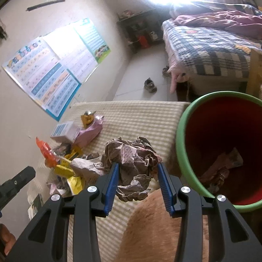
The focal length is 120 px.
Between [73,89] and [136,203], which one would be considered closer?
[136,203]

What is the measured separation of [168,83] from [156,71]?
0.319 m

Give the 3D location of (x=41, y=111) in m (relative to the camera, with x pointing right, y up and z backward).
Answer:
(-0.565, 0.130, -0.620)

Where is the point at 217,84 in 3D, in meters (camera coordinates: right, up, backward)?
(0.300, 0.169, -0.337)

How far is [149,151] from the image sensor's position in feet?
0.408

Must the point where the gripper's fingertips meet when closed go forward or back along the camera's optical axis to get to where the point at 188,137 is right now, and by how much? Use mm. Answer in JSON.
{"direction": "forward", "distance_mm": 97}

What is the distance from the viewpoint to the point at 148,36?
1.804 meters

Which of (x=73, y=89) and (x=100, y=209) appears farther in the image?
(x=73, y=89)

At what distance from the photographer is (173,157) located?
9.05 inches

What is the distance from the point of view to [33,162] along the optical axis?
0.541 m

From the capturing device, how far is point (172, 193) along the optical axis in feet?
0.236

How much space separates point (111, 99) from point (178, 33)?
37.45 inches

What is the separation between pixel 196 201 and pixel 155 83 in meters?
1.216

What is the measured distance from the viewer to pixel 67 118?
545 mm

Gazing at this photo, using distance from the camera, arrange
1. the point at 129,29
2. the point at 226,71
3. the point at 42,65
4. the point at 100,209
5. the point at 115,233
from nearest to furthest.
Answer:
1. the point at 100,209
2. the point at 115,233
3. the point at 226,71
4. the point at 42,65
5. the point at 129,29

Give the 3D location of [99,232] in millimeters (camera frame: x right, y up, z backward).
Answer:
(-69, -210, -188)

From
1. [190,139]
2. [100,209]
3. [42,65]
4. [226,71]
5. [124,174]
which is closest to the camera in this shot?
[100,209]

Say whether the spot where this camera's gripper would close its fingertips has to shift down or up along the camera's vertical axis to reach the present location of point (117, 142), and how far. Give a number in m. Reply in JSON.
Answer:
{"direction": "up", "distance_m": 0.030}

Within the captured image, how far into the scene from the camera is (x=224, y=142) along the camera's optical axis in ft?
1.006

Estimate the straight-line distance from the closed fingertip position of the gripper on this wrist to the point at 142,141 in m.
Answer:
0.034

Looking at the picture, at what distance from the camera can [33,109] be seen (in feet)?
1.880

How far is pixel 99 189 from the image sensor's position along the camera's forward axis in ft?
0.261

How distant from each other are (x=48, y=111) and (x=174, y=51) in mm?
776

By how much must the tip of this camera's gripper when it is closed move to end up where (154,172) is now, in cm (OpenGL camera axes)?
(1.7, 0.0, 0.7)

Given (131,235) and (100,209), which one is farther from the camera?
(131,235)

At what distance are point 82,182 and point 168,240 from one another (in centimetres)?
22.7

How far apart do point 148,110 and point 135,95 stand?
0.910m
